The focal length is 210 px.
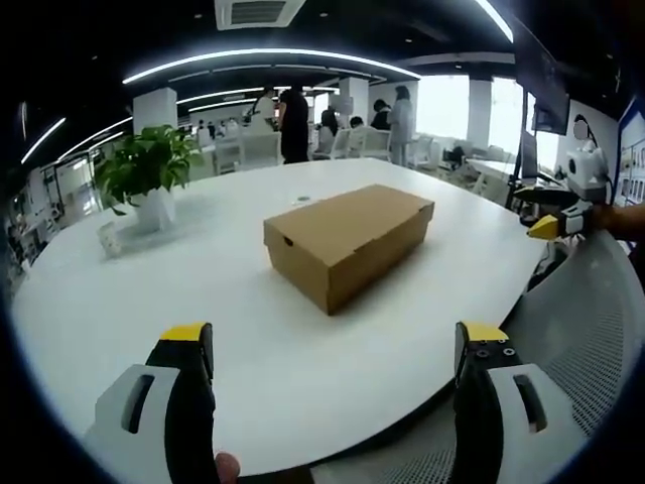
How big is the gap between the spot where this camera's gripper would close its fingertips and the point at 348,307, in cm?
18.0

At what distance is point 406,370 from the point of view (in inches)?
7.88

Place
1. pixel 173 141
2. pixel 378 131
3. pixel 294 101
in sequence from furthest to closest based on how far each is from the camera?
pixel 378 131, pixel 294 101, pixel 173 141

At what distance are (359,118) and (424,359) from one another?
3478 mm

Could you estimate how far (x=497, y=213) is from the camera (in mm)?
601

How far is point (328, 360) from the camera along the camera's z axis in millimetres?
219

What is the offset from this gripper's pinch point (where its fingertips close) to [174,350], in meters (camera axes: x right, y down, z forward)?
(-0.068, 0.002, -0.059)

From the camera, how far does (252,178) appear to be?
90.9 cm

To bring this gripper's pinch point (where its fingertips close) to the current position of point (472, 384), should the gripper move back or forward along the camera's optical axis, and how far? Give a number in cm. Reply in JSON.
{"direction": "back", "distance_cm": 7.5}

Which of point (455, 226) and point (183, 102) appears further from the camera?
point (183, 102)

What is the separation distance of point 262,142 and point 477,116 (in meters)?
4.597

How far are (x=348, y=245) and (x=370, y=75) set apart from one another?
6.947 m

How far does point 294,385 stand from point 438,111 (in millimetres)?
5900

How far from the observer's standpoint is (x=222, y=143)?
2661 mm

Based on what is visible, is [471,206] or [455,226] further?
[471,206]

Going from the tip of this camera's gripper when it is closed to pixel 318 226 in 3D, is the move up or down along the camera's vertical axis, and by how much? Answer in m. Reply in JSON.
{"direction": "up", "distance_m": 0.061}

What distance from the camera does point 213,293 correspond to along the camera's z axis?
0.302 m

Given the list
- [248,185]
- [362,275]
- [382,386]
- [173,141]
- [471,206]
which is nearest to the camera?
[382,386]

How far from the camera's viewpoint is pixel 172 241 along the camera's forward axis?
43.7 centimetres

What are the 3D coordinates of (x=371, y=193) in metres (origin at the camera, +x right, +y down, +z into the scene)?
(0.084, -0.085, 0.442)

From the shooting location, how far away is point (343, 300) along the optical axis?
0.291 metres

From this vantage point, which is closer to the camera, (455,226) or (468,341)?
(468,341)

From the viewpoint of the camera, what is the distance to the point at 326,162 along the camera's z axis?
117.9 centimetres

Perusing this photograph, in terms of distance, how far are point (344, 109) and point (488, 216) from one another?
379.7 centimetres

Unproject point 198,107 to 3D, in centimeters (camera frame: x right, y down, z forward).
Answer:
(-414.3, -390.8, 480.0)

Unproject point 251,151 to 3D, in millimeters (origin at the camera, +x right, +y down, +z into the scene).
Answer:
(-865, -882, 2078)

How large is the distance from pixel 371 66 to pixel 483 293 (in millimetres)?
6414
